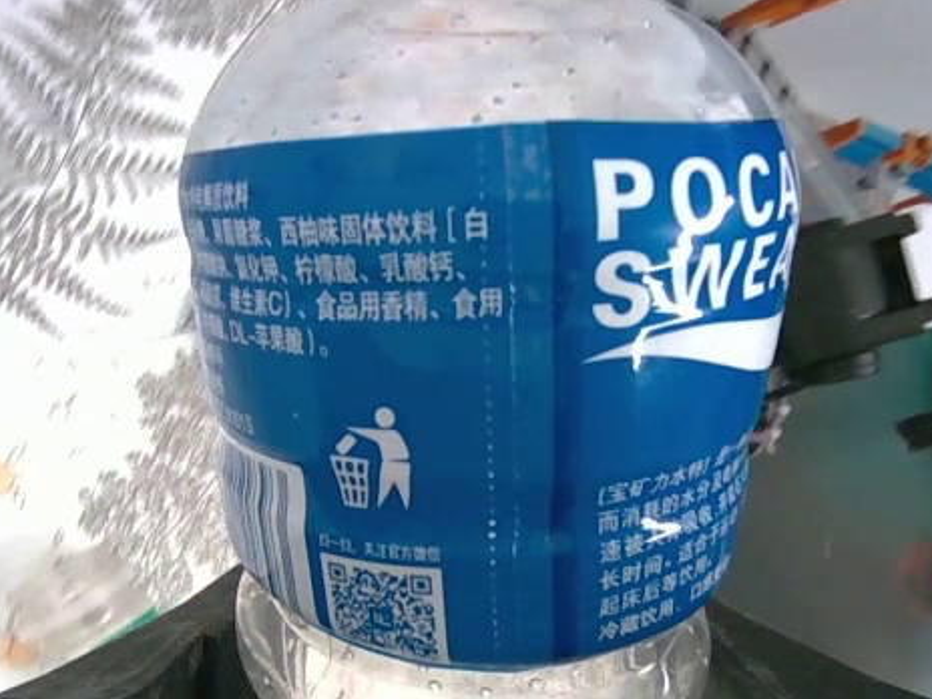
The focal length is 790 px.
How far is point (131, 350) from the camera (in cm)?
31.4
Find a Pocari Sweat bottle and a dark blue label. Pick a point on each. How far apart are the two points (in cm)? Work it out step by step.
Pocari Sweat bottle: at (493, 209), depth ~ 6.0 cm
Dark blue label: at (493, 340), depth ~ 6.1 cm
Gap in the image plane ~ 1.0 cm
Depth gap = 6.1 - 6.0 = 0.1 cm
Distance = sqrt(gap in the image plane**2 + depth gap**2) = sqrt(1.0**2 + 0.1**2) = 1.0 cm
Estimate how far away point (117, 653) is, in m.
0.089
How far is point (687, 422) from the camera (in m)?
0.068
